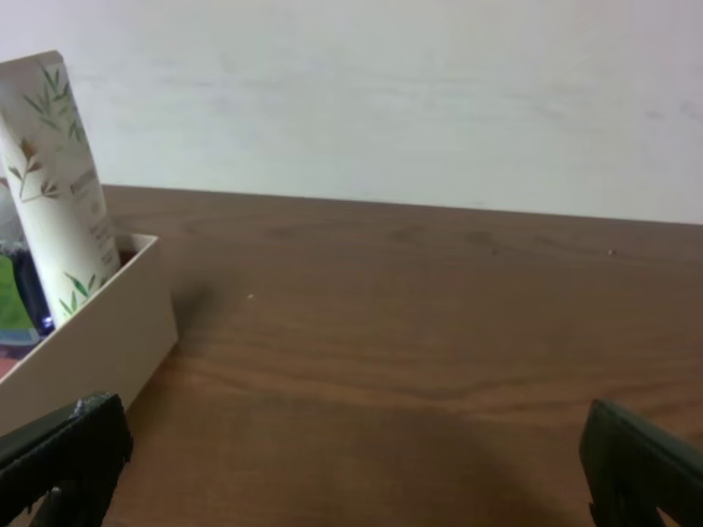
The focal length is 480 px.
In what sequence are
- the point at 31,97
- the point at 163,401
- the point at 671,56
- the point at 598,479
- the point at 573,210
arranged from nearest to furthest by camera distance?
the point at 598,479
the point at 31,97
the point at 163,401
the point at 671,56
the point at 573,210

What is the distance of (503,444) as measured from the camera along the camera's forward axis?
0.981 feet

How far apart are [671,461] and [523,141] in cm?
53.8

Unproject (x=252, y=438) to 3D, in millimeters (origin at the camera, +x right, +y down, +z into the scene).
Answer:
(-62, 110, 297)

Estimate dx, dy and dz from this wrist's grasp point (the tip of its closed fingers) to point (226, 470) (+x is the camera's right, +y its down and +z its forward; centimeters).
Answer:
(-7.2, 8.7, 18.2)

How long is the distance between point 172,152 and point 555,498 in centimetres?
56.0

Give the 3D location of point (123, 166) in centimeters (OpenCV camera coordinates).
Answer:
(-30.4, -13.0, 62.8)

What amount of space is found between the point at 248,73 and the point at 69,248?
35.2cm

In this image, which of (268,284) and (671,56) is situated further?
(671,56)

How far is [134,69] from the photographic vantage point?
1.841ft

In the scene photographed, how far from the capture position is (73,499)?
83 mm

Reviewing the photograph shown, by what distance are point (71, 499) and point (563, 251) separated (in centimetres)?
52.3

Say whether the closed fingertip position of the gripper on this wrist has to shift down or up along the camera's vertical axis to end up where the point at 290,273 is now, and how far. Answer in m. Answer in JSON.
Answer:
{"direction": "up", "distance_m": 0.025}

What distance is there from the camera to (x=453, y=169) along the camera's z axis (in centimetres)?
58.1

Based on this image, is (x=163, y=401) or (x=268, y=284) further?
(x=268, y=284)

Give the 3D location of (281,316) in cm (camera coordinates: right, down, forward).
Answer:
(-5.9, 4.6, 40.5)

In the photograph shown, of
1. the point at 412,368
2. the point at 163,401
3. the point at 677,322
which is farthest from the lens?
the point at 677,322

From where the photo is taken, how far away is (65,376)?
0.241 meters

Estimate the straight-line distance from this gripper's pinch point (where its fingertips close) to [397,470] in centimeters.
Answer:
20.8

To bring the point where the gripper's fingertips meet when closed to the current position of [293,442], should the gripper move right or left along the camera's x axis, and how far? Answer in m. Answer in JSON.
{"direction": "left", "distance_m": 0.035}

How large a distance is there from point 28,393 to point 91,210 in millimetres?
114

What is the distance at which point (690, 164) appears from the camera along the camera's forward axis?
0.550 metres

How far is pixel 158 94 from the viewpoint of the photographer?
1.880ft

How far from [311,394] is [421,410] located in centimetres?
7.6

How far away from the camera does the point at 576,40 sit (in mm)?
497

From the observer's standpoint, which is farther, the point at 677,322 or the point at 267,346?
the point at 677,322

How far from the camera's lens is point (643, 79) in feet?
1.670
